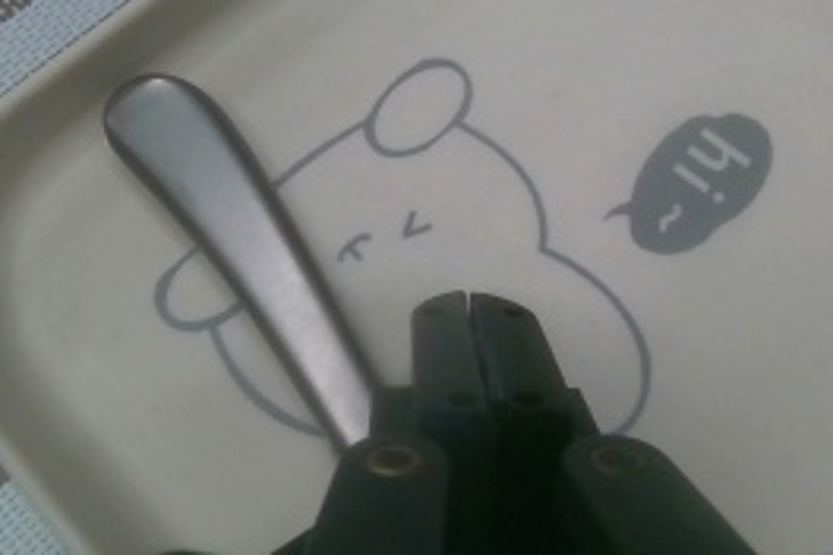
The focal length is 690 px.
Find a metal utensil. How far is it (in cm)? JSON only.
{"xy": [175, 140], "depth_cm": 11.7}
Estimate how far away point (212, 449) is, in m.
0.110
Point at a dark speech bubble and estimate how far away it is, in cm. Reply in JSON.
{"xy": [705, 171], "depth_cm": 12.1}
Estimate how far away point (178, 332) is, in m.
0.114
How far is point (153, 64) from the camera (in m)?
0.119
